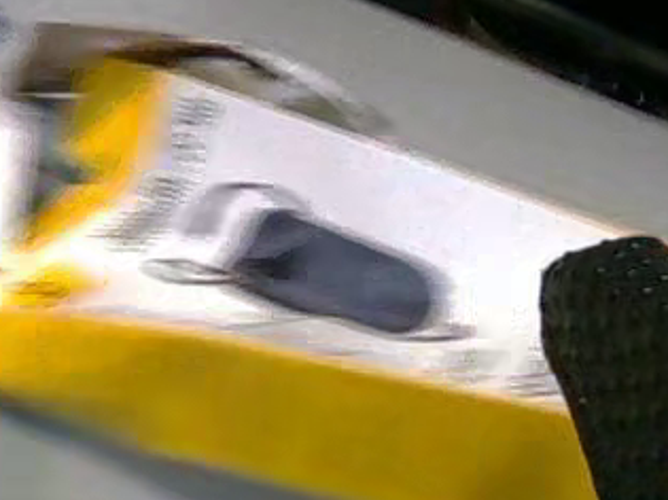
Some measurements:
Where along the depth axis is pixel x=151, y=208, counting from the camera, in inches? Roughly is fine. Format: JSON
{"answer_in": 9}
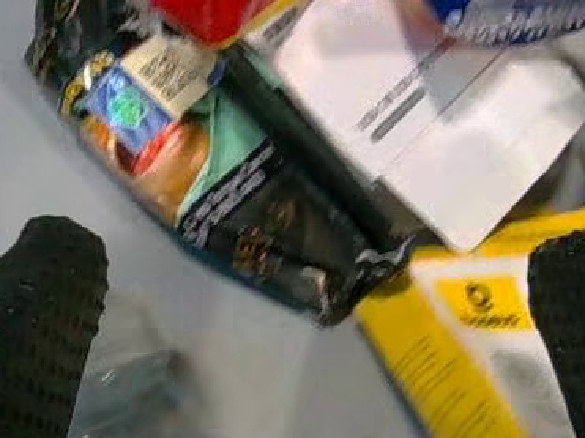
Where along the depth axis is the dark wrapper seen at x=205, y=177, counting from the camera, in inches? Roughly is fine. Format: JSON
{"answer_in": 6}
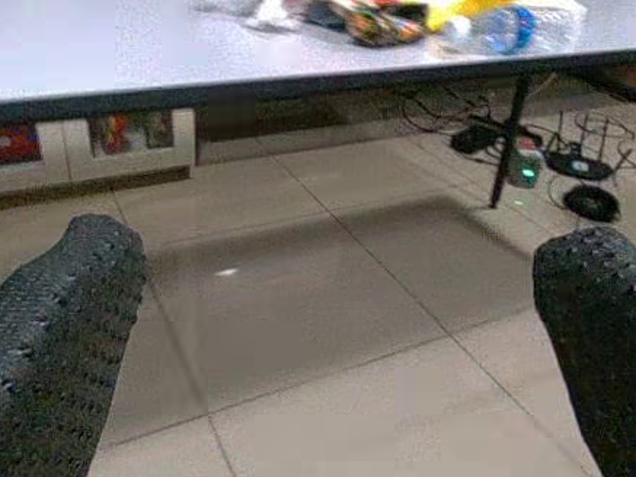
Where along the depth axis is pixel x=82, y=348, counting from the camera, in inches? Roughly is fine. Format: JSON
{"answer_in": 3}
